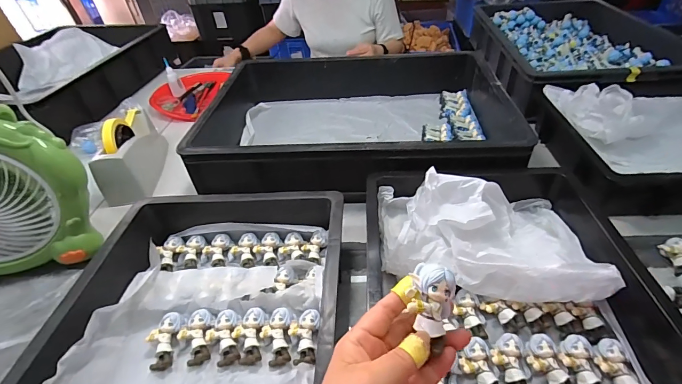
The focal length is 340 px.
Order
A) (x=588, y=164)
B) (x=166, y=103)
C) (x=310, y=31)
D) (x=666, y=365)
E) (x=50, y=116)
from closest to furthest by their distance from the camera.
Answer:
(x=666, y=365), (x=588, y=164), (x=50, y=116), (x=166, y=103), (x=310, y=31)

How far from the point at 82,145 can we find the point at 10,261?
352mm

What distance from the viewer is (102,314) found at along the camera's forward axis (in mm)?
425

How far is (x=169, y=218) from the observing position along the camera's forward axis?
0.54 m

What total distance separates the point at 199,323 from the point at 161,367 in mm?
58

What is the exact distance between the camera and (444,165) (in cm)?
57.9

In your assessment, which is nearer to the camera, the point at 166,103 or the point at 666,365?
the point at 666,365

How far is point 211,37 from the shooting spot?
92.01 inches

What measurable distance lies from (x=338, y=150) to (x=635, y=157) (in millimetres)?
548

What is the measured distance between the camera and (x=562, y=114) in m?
0.63

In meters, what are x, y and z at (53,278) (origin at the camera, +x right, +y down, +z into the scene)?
(-0.435, 0.130, 0.543)

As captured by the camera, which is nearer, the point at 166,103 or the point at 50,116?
the point at 50,116

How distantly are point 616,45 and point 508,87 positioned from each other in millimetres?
314

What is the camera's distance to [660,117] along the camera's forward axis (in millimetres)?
621

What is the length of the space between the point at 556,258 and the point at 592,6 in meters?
0.94

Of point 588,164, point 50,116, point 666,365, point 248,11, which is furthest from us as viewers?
point 248,11

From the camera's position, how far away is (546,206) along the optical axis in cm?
52.6

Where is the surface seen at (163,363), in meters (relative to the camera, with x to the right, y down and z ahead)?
(-0.205, 0.198, 0.411)

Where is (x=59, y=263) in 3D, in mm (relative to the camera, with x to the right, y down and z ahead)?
(-431, 108, 550)

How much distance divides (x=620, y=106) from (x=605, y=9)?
1.557ft

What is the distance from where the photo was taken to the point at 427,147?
53.1cm

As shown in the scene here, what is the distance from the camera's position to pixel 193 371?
411 millimetres

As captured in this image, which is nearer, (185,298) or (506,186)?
(185,298)
